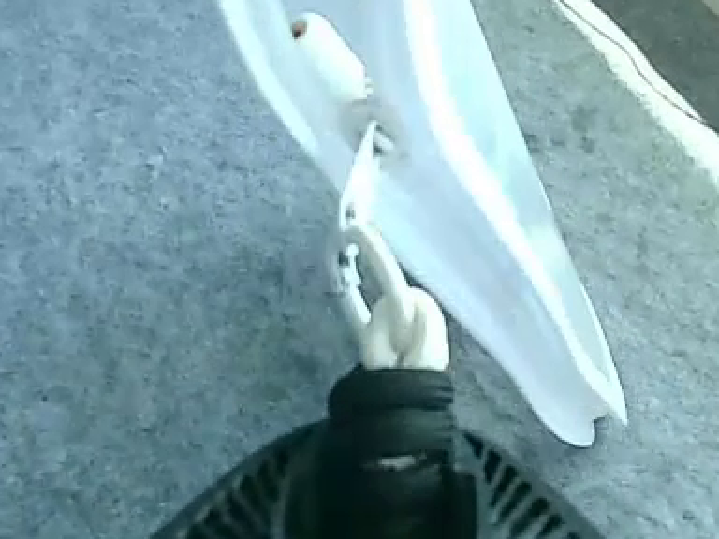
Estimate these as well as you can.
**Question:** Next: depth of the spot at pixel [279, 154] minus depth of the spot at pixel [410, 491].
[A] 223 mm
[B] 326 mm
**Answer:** A

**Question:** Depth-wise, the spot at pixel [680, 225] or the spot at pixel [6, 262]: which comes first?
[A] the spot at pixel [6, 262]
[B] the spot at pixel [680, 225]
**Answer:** A

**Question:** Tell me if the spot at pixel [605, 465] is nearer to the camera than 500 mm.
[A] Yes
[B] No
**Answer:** A

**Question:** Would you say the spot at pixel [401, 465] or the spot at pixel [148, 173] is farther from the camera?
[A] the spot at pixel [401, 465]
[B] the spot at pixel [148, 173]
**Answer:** B

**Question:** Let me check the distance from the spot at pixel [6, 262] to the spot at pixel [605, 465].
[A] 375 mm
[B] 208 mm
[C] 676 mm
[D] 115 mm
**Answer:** B

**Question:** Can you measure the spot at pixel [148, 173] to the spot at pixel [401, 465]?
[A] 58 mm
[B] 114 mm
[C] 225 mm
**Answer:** C

